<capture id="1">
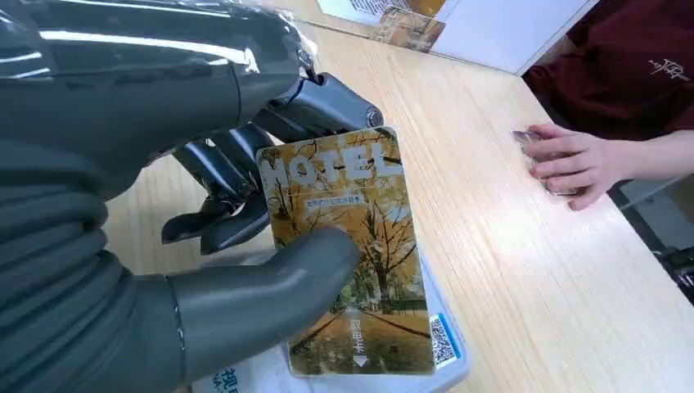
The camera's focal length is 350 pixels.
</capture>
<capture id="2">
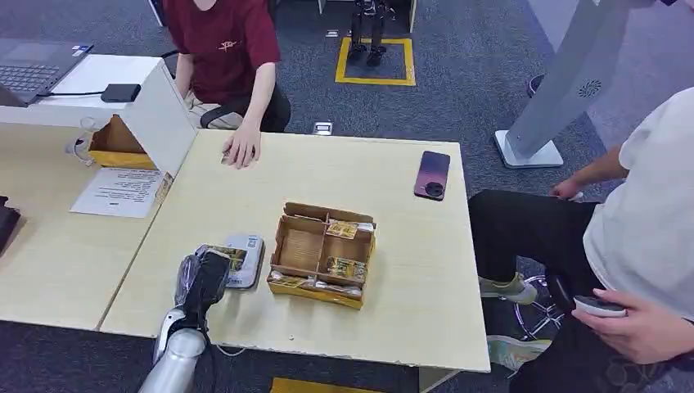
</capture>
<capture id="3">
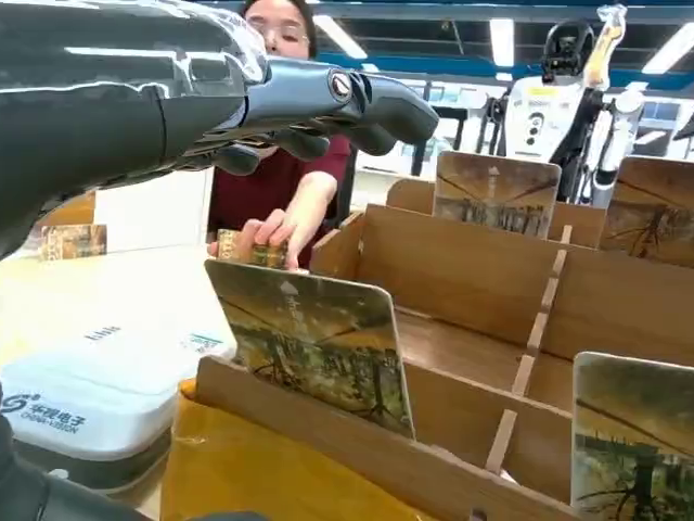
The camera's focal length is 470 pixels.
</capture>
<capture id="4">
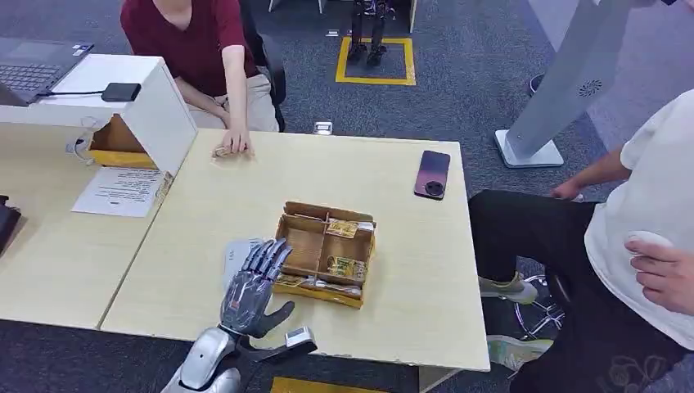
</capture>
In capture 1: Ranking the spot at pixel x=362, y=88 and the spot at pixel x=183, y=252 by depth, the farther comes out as the spot at pixel x=362, y=88.
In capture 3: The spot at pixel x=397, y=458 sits 120 millimetres from the camera.
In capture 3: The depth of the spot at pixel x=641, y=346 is 191 millimetres.
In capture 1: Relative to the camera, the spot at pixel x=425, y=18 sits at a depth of 357 millimetres.
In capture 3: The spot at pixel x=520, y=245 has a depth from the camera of 206 millimetres.
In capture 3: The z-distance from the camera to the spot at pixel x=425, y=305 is 230 millimetres.
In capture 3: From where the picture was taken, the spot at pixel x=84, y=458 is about 158 millimetres away.
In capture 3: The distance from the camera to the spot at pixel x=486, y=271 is 214 millimetres.
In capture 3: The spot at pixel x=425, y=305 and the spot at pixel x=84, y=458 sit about 158 millimetres from each other.
